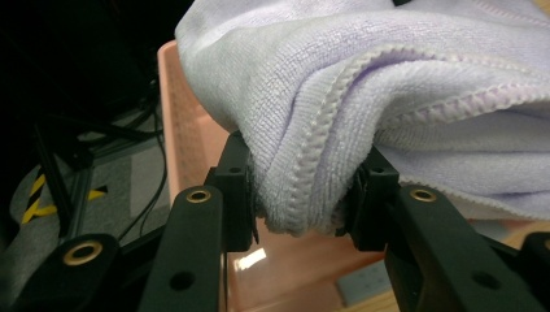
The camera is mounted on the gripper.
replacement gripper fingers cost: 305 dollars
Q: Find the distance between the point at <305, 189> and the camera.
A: Approx. 0.083 m
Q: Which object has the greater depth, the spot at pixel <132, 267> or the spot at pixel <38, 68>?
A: The spot at pixel <38, 68>
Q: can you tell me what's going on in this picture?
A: a black two-fingered gripper is holding a bunched-up pale cloth over a pinkish-orange plastic bin.
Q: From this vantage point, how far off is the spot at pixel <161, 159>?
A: Approx. 1.219 m
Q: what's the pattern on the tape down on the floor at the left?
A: yellow and black stripes
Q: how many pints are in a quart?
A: 2 pints
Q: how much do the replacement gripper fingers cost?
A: 305 dollars
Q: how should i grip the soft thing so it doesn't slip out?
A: pinch several layers firmly
